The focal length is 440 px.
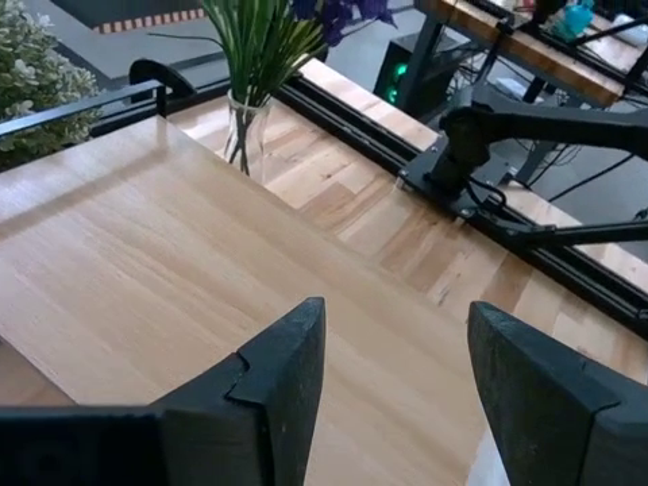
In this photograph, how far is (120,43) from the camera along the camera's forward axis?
7.948 feet

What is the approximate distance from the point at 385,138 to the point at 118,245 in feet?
1.704

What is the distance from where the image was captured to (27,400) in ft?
1.181

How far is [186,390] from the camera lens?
0.210ft

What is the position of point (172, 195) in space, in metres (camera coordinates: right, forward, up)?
(-0.113, 0.341, 0.036)

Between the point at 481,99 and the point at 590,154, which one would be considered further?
the point at 590,154

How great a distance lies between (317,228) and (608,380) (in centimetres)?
29.4

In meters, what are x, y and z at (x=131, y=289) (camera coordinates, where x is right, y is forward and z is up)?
(-0.117, 0.279, -0.029)

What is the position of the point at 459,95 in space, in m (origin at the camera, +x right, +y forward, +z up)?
(0.183, 0.574, 0.199)

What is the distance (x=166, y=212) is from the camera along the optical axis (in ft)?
1.073

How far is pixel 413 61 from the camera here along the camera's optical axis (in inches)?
70.98

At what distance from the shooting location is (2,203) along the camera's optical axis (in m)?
0.300

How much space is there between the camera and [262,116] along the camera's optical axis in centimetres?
47.3

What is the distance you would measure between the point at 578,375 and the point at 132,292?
0.866 feet

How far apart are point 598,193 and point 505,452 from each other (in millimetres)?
2960

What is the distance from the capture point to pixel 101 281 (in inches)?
10.94

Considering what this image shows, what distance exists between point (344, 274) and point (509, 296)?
33.0cm

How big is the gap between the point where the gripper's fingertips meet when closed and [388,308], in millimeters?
208

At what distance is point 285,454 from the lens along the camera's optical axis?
0.239 ft

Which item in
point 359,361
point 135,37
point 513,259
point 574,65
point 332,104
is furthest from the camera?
point 135,37

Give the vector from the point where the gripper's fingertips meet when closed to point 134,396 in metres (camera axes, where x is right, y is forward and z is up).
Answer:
(-0.119, 0.129, -0.060)

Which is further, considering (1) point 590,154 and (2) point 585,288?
(1) point 590,154

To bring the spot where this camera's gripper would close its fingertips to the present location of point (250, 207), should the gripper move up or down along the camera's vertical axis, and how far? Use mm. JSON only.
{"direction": "up", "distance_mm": 48}

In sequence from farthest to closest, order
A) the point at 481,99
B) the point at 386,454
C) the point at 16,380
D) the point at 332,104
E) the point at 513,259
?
the point at 332,104 → the point at 513,259 → the point at 481,99 → the point at 16,380 → the point at 386,454

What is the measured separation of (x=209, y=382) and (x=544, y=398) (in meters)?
0.053

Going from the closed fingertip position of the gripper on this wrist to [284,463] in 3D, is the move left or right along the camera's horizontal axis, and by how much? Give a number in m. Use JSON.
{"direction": "left", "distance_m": 0.027}
